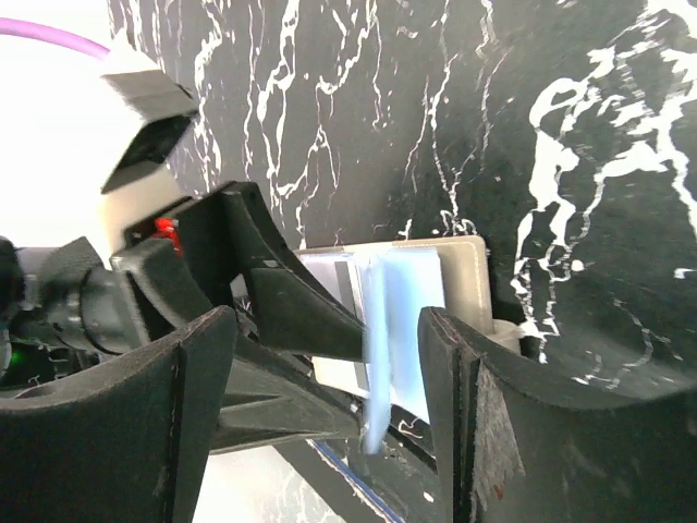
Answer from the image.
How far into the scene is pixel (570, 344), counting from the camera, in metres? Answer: Pixel (570, 344) sits about 0.185 metres away.
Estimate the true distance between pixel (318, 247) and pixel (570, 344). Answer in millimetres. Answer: Somewhere around 173 millimetres.
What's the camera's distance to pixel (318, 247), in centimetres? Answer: Estimated at 30.4 centimetres.
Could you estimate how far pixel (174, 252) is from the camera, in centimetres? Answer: 17.3 centimetres from the camera.
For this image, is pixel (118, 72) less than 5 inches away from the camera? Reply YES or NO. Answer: NO
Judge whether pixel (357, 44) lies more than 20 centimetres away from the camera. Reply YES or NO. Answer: YES
